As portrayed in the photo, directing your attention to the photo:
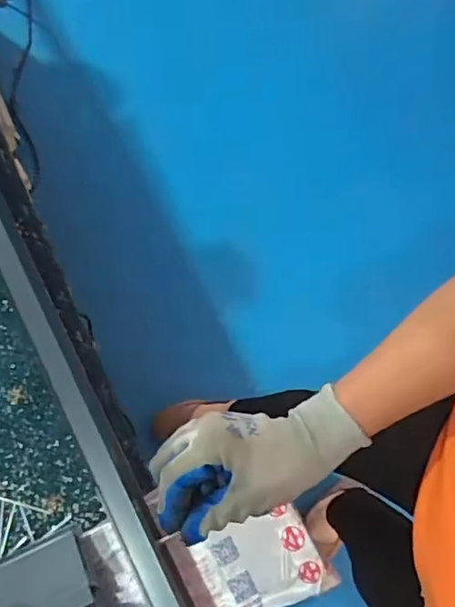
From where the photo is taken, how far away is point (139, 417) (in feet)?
3.866

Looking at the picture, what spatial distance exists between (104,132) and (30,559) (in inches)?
50.36

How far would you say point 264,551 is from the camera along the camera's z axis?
0.453m

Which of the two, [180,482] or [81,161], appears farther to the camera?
[81,161]

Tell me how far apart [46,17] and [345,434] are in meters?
1.491

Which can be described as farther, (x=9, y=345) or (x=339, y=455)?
(x=9, y=345)

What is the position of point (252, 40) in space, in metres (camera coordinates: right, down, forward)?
(0.060, -0.760, 1.698)

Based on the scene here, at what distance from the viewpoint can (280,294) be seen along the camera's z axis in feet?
6.006

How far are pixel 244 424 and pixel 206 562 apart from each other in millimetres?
131

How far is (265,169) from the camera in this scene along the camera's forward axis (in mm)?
1618

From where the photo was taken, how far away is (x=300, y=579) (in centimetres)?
43.9

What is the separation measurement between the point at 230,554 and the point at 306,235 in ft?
4.613

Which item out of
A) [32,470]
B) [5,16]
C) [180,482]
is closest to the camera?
[180,482]

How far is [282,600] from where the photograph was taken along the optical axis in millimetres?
435

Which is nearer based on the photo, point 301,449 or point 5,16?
point 301,449

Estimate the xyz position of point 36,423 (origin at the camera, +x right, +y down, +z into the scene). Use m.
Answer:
(-0.185, 0.117, 0.506)

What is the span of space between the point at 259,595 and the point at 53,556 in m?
0.168

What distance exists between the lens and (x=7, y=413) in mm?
507

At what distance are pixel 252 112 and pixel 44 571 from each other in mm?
1369

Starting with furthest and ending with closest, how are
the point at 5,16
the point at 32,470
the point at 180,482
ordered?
the point at 5,16
the point at 32,470
the point at 180,482

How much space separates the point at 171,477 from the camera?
1.279 feet

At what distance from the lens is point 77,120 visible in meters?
1.485

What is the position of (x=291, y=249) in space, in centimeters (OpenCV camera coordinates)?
(19.0, -16.0, 179.3)
